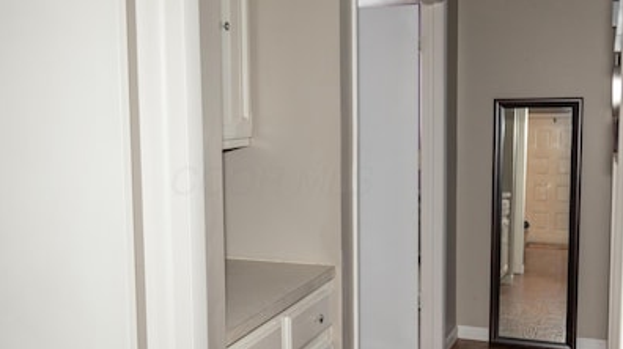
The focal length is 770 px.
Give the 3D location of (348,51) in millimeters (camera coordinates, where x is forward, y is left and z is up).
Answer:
(2775, -132, 444)

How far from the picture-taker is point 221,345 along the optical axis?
1764 mm

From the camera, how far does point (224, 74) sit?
2.52 meters

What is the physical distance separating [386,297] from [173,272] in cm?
297

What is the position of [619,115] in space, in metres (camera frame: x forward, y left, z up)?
(1.25, -0.49, 0.09)

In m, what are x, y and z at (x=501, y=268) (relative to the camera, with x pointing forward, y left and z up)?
(4.56, -1.11, -0.55)

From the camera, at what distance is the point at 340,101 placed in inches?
107

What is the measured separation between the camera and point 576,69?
4339mm

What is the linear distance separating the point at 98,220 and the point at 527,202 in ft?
10.9

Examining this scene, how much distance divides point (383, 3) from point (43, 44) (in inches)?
116

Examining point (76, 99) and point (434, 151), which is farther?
point (434, 151)

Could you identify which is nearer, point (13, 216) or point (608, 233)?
point (13, 216)

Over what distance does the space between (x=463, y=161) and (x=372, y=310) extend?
1034 mm

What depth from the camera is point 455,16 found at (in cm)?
449

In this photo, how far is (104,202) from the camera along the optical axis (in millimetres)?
1540

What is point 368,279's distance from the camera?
4.46 metres

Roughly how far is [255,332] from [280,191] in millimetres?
776

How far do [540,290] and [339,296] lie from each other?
213 centimetres

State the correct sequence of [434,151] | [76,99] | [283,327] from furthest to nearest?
[434,151], [283,327], [76,99]

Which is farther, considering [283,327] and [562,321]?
[562,321]

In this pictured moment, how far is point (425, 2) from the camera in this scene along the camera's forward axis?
13.7 feet

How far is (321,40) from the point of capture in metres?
2.70

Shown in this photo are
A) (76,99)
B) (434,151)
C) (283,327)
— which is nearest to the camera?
(76,99)
